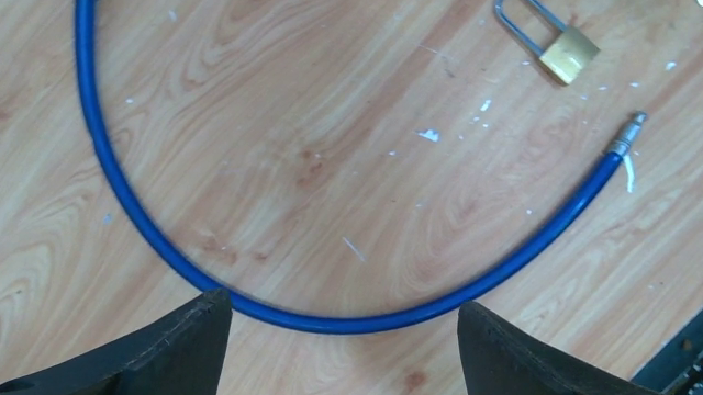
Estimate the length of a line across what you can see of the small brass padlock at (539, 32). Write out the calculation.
True size: about 2.6 cm
Edges: (527, 46), (555, 16)
Apparent size = sqrt((555 - 527)^2 + (46 - 16)^2) = 41 px
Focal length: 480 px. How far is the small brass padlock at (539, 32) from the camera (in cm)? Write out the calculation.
Depth = focal length * true size / apparent size = 480 * 2.6 / 41 = 30.4 cm
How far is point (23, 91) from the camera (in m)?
0.33
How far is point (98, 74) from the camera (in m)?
0.32
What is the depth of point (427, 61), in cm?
31.8
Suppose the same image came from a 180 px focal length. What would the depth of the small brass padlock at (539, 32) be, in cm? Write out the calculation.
Depth = focal length * true size / apparent size = 180 * 2.6 / 41 = 11.4 cm
